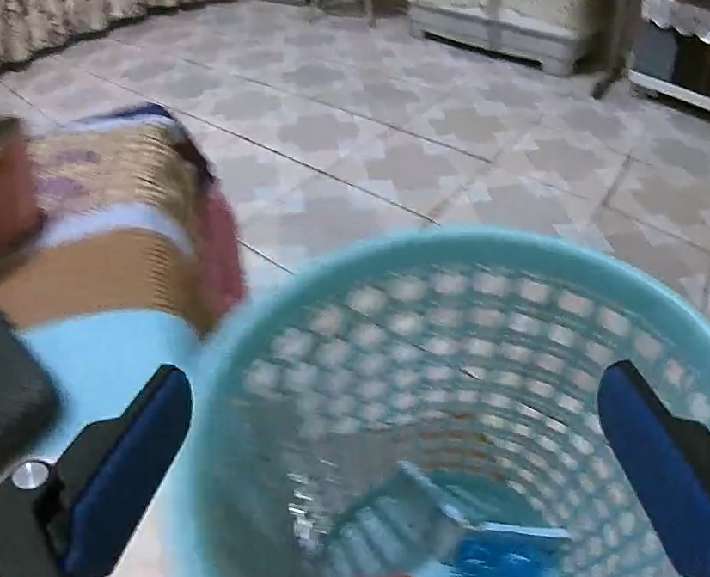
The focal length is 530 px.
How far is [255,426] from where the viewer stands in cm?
23.5

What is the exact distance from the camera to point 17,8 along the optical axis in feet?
5.93

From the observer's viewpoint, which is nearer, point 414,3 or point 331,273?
point 331,273

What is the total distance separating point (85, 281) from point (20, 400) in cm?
9.3

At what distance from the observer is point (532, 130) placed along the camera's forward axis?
1422 mm

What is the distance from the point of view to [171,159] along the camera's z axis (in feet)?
1.35

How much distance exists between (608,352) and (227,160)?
3.913 ft

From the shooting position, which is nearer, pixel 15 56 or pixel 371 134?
pixel 371 134

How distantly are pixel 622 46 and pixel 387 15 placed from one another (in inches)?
44.76

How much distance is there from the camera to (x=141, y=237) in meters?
0.30

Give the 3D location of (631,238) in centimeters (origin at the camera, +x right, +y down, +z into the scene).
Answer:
(61.0, -9.7, 105.8)

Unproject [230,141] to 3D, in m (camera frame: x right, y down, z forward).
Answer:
(-0.343, -0.392, 1.378)

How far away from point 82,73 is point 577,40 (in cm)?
197.0

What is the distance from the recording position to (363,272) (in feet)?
0.86

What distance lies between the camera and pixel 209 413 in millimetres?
198

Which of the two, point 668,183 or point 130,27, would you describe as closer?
point 668,183

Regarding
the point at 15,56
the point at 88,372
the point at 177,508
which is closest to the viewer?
the point at 177,508

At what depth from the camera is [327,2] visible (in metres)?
2.38

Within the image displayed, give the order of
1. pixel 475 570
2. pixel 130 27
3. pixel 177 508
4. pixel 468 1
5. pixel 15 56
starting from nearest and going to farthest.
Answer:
1. pixel 177 508
2. pixel 475 570
3. pixel 468 1
4. pixel 15 56
5. pixel 130 27

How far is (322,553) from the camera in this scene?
358mm

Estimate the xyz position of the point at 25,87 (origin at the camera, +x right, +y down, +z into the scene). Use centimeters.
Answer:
(-140.3, -77.8, 178.8)

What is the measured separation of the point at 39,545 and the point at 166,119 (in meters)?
0.47

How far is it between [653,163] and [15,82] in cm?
247.0
